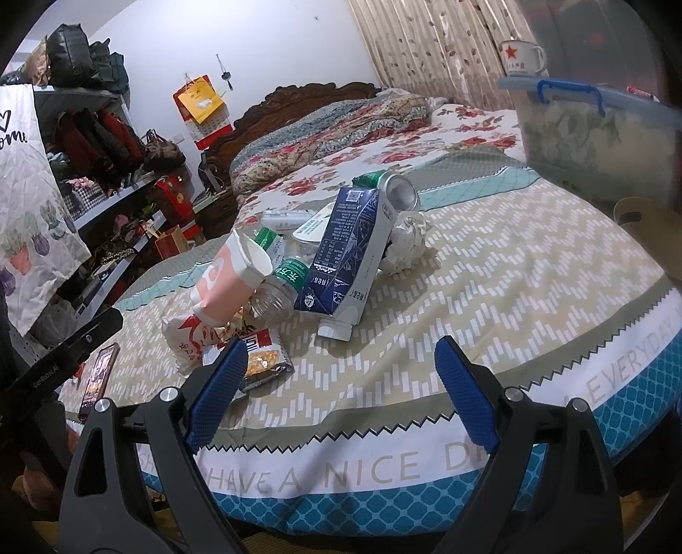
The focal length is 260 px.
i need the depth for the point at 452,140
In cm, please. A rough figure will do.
Its depth is about 92 centimeters.
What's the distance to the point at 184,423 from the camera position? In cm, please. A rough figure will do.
Somewhere near 6 centimeters.
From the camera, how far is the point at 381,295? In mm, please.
It's roughly 261 millimeters from the lens.
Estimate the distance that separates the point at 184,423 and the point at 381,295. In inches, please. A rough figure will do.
Roughly 9 inches in a straight line.
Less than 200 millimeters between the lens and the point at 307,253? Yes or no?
no
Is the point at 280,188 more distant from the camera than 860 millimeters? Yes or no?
yes
